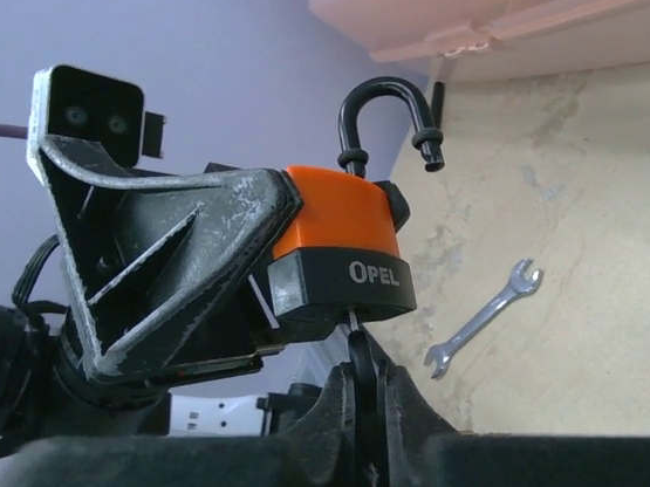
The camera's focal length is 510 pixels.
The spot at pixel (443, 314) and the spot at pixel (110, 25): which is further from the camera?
the spot at pixel (110, 25)
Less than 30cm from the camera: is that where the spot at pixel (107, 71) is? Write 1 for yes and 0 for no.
0
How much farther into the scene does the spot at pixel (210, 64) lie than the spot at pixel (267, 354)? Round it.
roughly 46cm
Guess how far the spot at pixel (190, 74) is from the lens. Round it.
roughly 67cm
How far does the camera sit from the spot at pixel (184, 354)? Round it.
roughly 19cm
